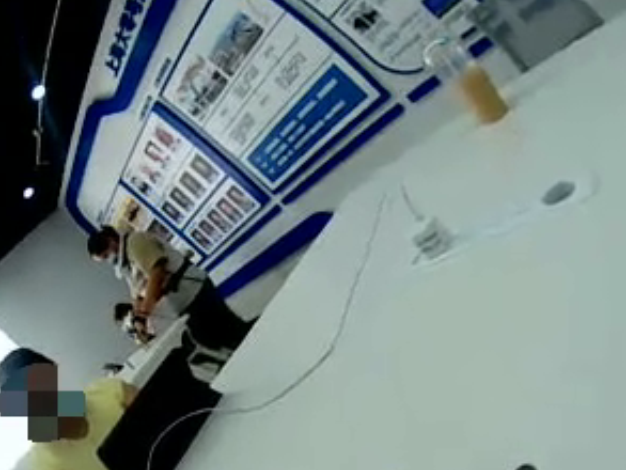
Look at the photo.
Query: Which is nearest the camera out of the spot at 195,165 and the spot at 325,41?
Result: the spot at 325,41
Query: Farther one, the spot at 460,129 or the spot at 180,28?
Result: the spot at 180,28
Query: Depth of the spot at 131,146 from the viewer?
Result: 335 cm
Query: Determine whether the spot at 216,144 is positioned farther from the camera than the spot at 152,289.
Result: yep
